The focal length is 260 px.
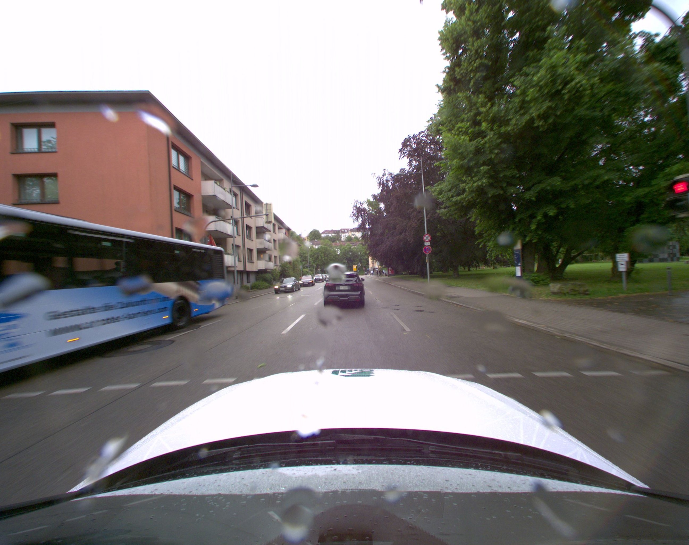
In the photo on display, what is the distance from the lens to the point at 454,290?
16326 mm

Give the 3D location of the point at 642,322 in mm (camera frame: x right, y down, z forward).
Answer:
(6994, 1224, 6158)

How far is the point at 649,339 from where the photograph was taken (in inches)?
198

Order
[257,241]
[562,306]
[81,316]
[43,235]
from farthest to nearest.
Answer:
[257,241] → [562,306] → [81,316] → [43,235]

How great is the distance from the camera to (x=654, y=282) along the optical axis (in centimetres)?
1239

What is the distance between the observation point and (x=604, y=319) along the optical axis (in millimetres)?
6824

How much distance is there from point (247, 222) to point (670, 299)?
1273 inches

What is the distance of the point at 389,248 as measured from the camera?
35.2 meters

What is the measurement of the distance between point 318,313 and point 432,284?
16301 millimetres

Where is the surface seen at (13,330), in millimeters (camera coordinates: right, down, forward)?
(-5505, 969, 4230)

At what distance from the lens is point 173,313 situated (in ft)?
26.2

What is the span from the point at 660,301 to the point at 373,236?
38034mm

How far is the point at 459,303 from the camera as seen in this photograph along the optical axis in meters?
11.4

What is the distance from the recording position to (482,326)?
272 inches

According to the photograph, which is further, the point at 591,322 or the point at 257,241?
the point at 257,241

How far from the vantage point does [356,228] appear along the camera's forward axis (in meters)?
46.4

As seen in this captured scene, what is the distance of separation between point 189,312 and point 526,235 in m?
17.7

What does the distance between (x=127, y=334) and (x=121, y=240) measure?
2263 mm

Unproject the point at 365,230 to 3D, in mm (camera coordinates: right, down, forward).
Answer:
(2783, -6975, 45425)

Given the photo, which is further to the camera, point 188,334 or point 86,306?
point 188,334

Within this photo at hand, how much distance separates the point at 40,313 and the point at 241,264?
24.2 m

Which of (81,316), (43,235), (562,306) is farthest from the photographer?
(562,306)
